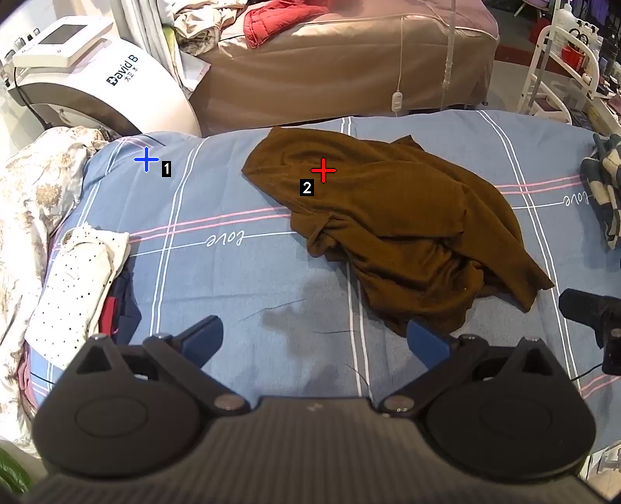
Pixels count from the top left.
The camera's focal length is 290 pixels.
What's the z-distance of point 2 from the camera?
Approx. 44.4 centimeters.
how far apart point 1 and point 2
Approx. 41.7 centimeters.
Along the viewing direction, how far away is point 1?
Approx. 55.9 centimeters.
